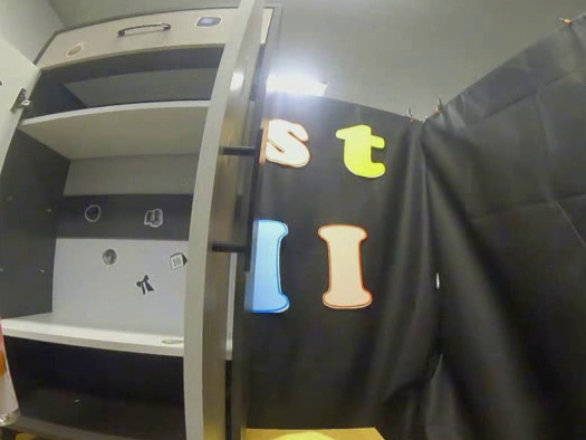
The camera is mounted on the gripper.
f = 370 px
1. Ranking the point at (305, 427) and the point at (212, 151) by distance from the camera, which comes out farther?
the point at (305, 427)
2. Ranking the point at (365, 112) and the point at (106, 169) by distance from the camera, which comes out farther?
the point at (365, 112)
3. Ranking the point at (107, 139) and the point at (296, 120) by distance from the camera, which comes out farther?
the point at (296, 120)
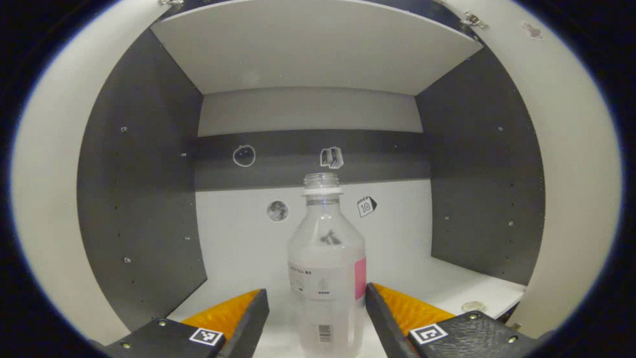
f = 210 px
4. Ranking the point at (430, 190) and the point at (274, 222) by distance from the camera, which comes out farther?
the point at (430, 190)
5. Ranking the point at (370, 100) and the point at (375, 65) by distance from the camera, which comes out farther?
the point at (370, 100)
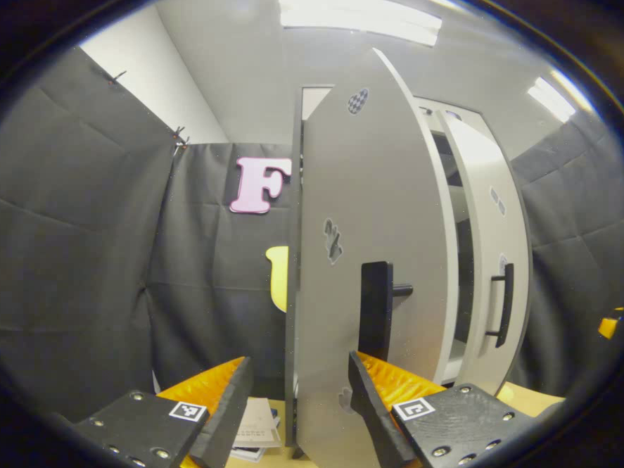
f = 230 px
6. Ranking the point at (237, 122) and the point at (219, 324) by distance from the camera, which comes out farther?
the point at (237, 122)
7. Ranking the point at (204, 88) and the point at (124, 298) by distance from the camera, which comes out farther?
the point at (204, 88)
